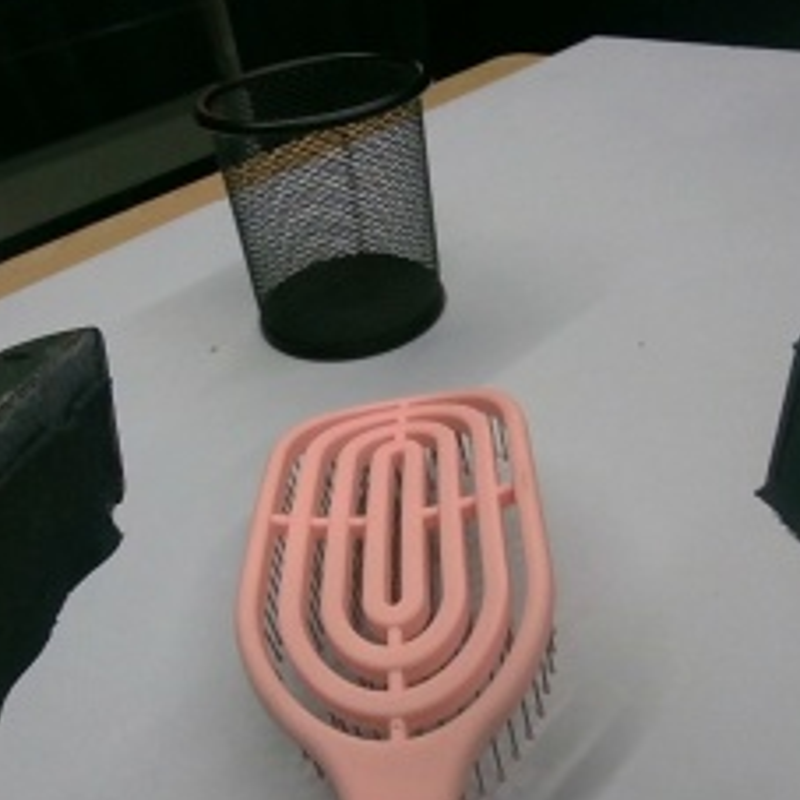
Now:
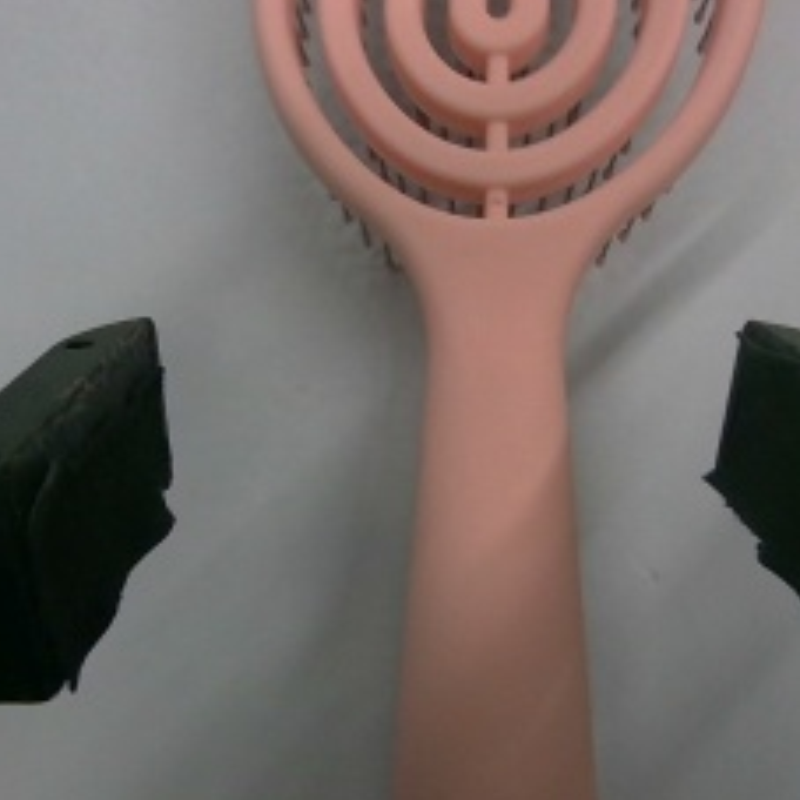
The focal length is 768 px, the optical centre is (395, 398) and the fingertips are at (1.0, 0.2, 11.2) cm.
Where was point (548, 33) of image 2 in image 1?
[426, 610]
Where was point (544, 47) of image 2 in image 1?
[424, 619]
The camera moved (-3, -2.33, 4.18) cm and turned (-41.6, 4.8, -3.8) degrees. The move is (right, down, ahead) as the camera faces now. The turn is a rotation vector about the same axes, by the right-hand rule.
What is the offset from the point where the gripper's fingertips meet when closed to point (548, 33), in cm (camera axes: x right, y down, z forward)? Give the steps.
Match in image 1: (426, 610)
Lens distortion: small
With the camera's turn undone = (426, 610) rotated by (41.6, -4.8, 3.8) degrees = (364, 20)
Parallax in x = 364 - 548 = -184 px
Pixels from centre = 364 - 395 = -31 px
Depth = (focal length * move right - pixels from centre * move ahead) / parallax = (768 * (-3) - (-31) * 4.18) / (-184) = (-2304 - (-129.58)) / (-184) = -2174.42 / (-184) = 11.8 cm
Right of the camera = (x - centre x) * depth / focal length = (548 - 395) * 11.8 / 768 = 2.4 cm
Down from the camera = (y - centre y) * depth / focal length = (33 - 398) * 11.8 / 768 = -5.6 cm
Offset = (right, down, depth) - fingertips = (2.4, -5.6, 11.8) - (1.0, 0.2, 11.2) = (1.4, -5.8, 0.6) cm
Would closing now pinch that exact spot? no
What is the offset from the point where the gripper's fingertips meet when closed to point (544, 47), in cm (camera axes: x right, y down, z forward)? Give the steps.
Match in image 1: (424, 619)
Lens distortion: small
With the camera's turn undone = (424, 619) rotated by (41.6, -4.8, 3.8) degrees = (361, 30)
Parallax in x = 361 - 544 = -183 px
Pixels from centre = 361 - 395 = -34 px
Depth = (focal length * move right - pixels from centre * move ahead) / parallax = (768 * (-3) - (-34) * 4.18) / (-183) = (-2304 - (-142.12)) / (-183) = -2161.88 / (-183) = 11.8 cm
Right of the camera = (x - centre x) * depth / focal length = (544 - 395) * 11.8 / 768 = 2.3 cm
Down from the camera = (y - centre y) * depth / focal length = (47 - 398) * 11.8 / 768 = -5.4 cm
Offset = (right, down, depth) - fingertips = (2.3, -5.4, 11.8) - (1.0, 0.2, 11.2) = (1.3, -5.6, 0.6) cm
Would closing now pinch that exact spot? no
